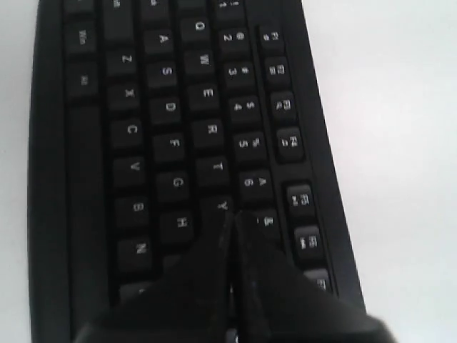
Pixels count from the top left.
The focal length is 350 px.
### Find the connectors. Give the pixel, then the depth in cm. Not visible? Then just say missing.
missing

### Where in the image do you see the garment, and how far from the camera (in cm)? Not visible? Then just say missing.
missing

### Give the pixel coordinates of a keyboard. Not visible? Then just say missing.
x=165, y=107

